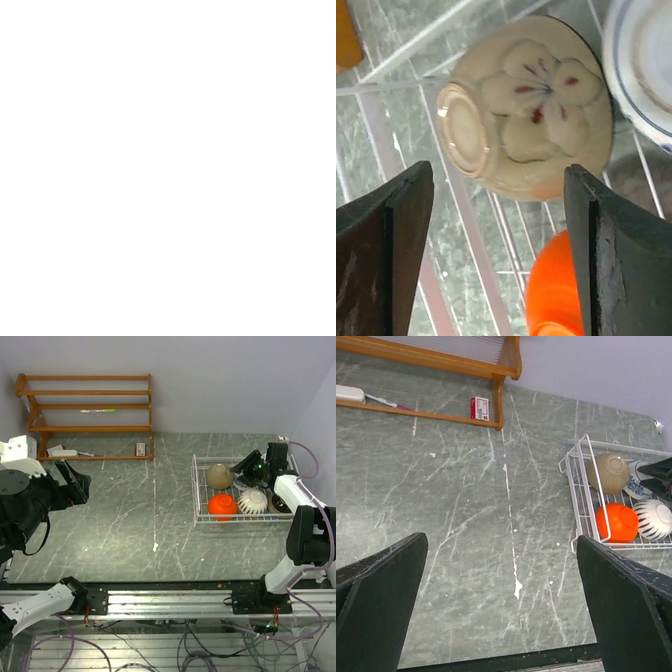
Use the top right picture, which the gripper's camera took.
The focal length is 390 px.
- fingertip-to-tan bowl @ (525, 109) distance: 4.3 centimeters
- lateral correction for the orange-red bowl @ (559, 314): right
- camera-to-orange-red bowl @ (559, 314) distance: 21.1 centimeters
